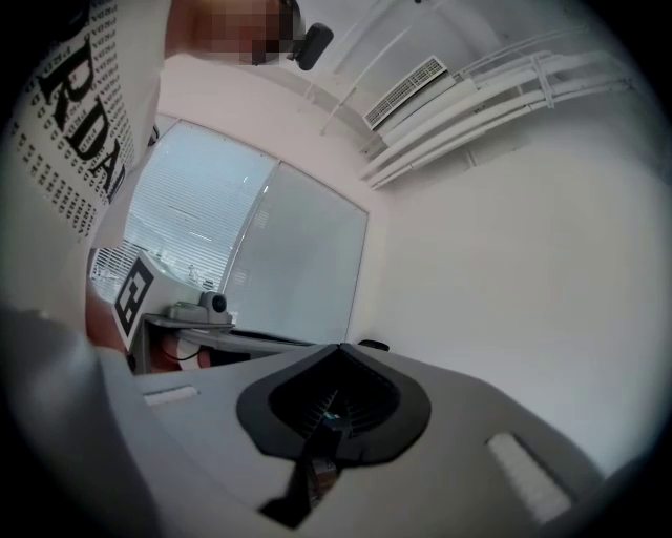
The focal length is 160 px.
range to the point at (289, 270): 4.1 feet
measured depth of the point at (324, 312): 4.5 feet
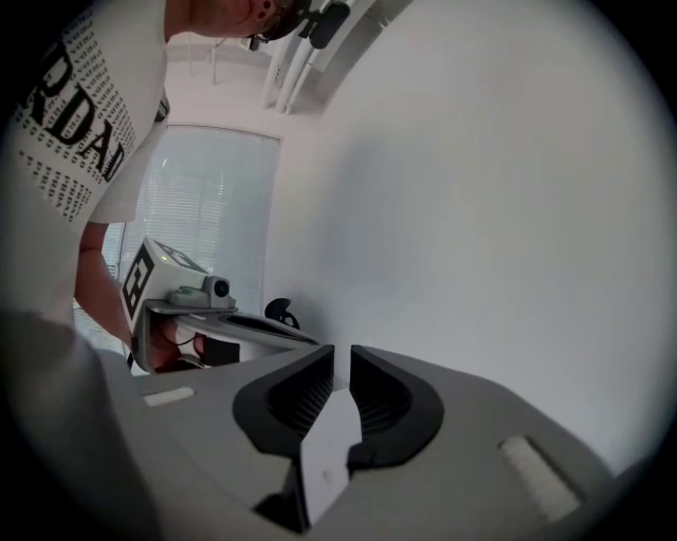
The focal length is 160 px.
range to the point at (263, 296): 3.7 feet
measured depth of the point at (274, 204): 3.9 feet
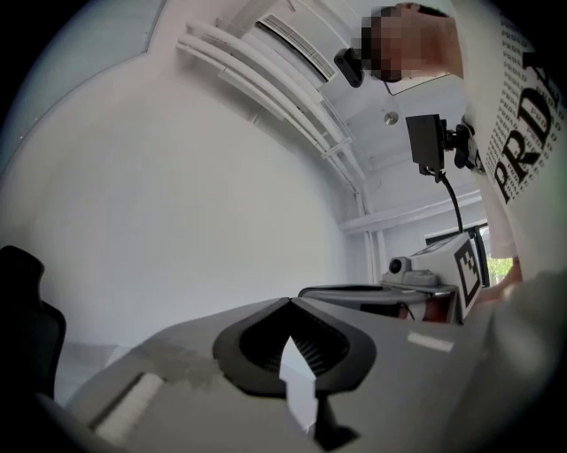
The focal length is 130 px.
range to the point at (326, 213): 5.9 feet
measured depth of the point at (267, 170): 4.1 feet
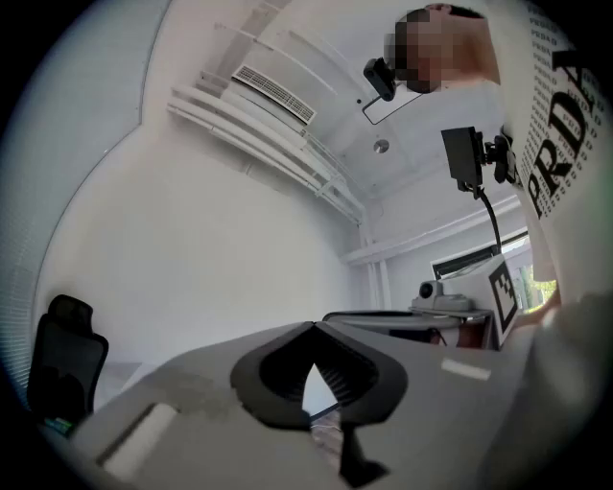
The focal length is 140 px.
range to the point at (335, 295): 6.2 feet
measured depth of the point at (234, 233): 4.4 feet
